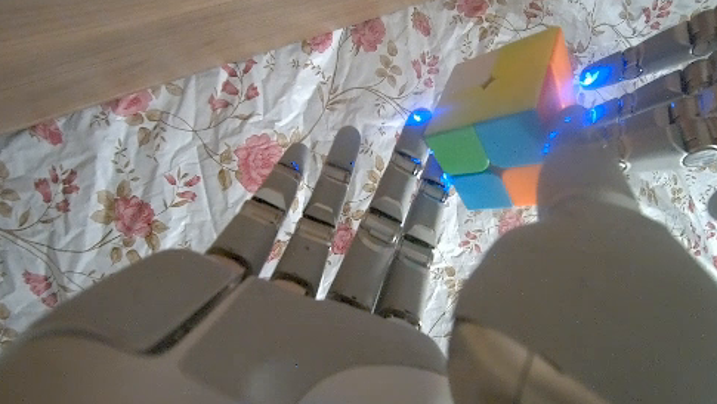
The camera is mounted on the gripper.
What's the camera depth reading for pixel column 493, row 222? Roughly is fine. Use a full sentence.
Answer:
The depth of pixel column 493, row 222 is 612 mm.
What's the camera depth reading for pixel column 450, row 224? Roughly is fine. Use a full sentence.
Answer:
The depth of pixel column 450, row 224 is 610 mm.
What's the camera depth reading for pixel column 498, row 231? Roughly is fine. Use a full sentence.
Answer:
The depth of pixel column 498, row 231 is 614 mm.
